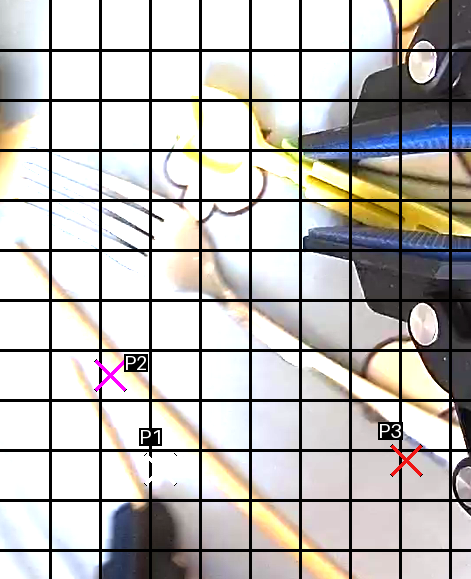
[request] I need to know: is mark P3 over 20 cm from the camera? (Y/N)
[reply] N
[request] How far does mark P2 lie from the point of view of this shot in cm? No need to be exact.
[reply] around 17 cm
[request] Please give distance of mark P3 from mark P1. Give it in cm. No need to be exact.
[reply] around 8 cm
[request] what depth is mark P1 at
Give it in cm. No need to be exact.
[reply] around 17 cm
